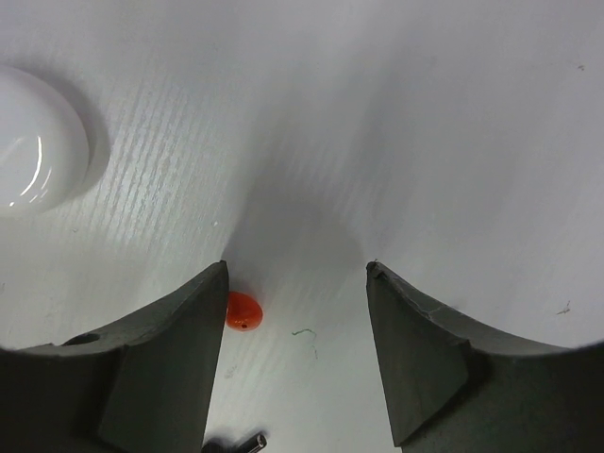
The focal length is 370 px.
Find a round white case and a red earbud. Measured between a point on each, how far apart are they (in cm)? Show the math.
Round white case: pixel (33, 142), depth ≈ 11.6 cm
Red earbud: pixel (243, 310), depth ≈ 15.1 cm
Offset across the image ≈ 8.7 cm
Depth offset = 15.1 - 11.6 = 3.5 cm
Straight-line distance = √(offset across the image² + depth offset²) = √(8.7² + 3.5²) = 9.4 cm
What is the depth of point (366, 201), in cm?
15.0
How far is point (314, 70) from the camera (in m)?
0.14
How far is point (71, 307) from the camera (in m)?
0.15
